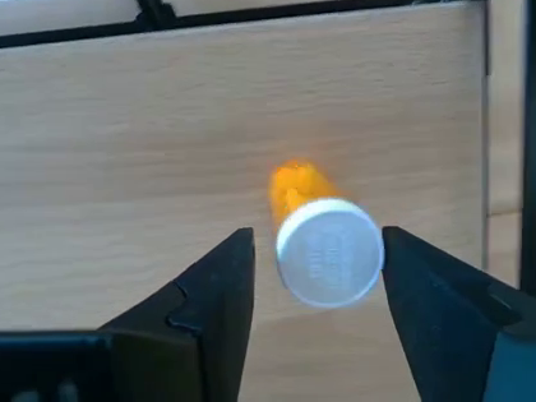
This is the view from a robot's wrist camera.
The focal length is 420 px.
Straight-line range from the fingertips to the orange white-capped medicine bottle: 0.012 m.
